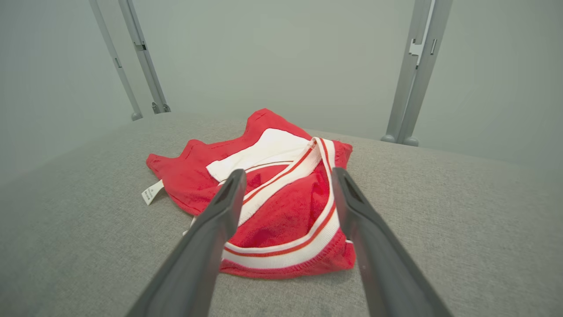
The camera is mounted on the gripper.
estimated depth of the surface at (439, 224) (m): 0.219
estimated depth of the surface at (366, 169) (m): 0.302
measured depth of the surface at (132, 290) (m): 0.189
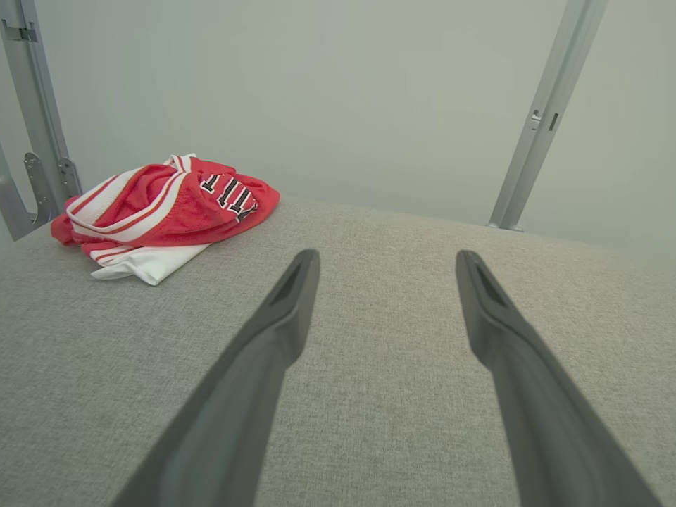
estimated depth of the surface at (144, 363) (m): 0.232
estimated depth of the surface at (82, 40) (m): 0.664
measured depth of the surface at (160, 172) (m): 0.340
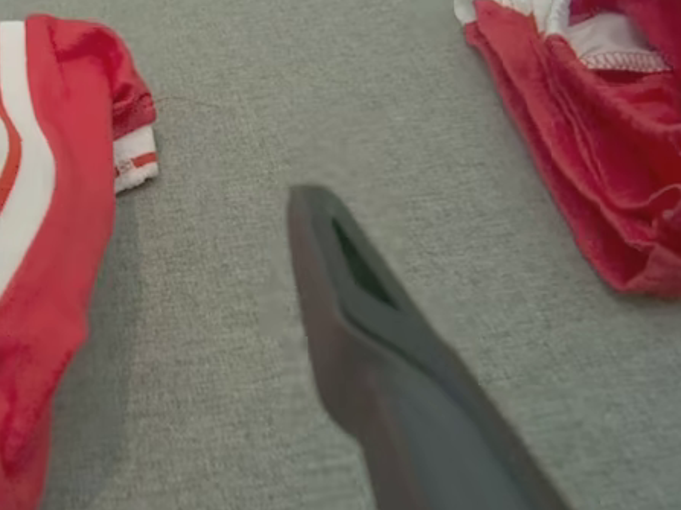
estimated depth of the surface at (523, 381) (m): 0.200
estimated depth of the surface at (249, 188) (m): 0.236
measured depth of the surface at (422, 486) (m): 0.076
